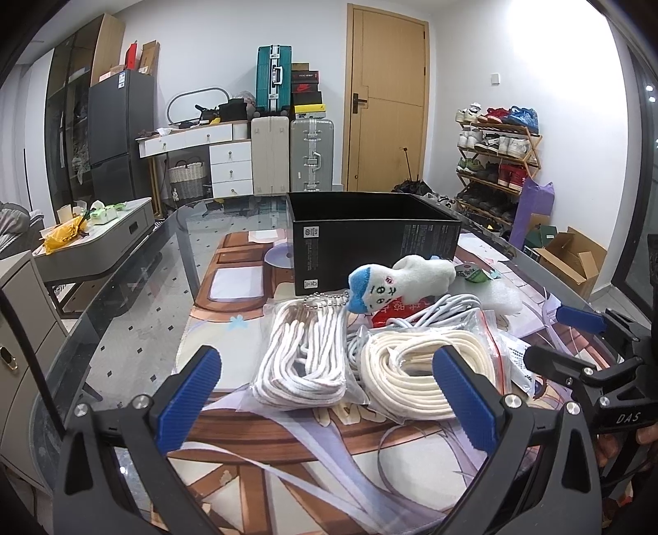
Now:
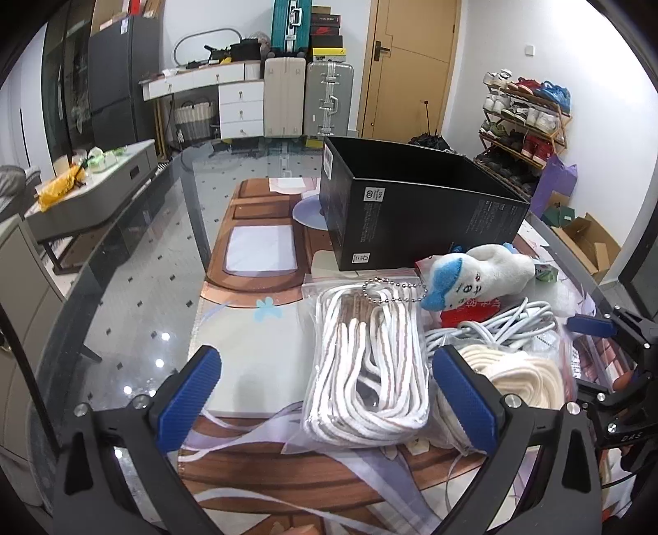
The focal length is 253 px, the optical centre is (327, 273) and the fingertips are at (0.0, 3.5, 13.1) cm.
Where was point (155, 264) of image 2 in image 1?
[153, 315]
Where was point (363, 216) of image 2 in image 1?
[306, 249]
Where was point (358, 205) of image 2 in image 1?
[300, 242]
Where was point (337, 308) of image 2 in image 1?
[284, 314]
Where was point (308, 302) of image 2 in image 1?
[268, 317]
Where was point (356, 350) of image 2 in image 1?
[294, 339]
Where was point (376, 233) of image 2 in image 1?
[319, 262]
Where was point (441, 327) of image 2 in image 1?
[373, 327]
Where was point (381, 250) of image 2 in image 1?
[326, 275]
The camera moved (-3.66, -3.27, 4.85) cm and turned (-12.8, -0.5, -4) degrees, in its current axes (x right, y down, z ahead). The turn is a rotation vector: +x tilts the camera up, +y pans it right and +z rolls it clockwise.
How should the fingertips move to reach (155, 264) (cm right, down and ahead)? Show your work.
In image 1: (153, 315)
Lens distortion: too large to triangulate
Depth ≈ 20.1 cm
Right of the camera ≈ -16.5 cm
Down from the camera ≈ -0.9 cm
Offset = (right, down, depth) − fingertips = (-16.5, -0.9, 20.1) − (0.0, 3.5, 13.1) = (-16.5, -4.4, 7.0) cm
Between the fingers? no
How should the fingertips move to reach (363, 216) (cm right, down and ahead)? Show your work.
In image 1: (306, 249)
Lens distortion: small
With the camera's turn undone = (306, 249) rotated by (12.8, 0.5, 4) degrees = (311, 188)
Parallax in x = 311 − 363 = -52 px
Pixels from centre = 311 − 327 = -16 px
Depth = (focal length × move right − pixels from centre × move ahead) / parallax = (253 × (-3.66) − (-16) × 4.85) / (-52) = (-925.98 − (-77.6)) / (-52) = -848.38 / (-52) = 16.3 cm
Right of the camera ≈ 2.4 cm
Down from the camera ≈ -3.8 cm
Offset = (right, down, depth) − fingertips = (2.4, -3.8, 16.3) − (0.0, 3.5, 13.1) = (2.4, -7.3, 3.2) cm
Between the fingers? no
